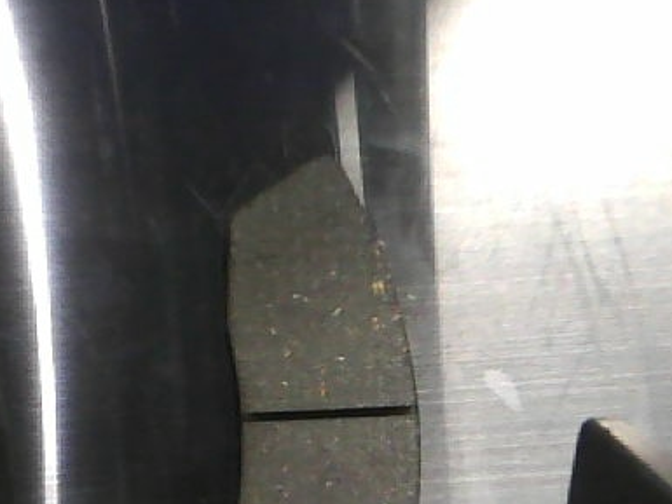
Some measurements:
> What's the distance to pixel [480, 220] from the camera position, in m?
About 0.178 m
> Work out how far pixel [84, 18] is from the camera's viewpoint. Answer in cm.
About 18.3 cm
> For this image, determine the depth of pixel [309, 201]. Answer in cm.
About 17.4 cm
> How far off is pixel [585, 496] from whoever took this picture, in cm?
About 10.8 cm
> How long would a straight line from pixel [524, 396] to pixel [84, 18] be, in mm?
About 120 mm
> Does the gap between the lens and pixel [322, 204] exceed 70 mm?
Yes
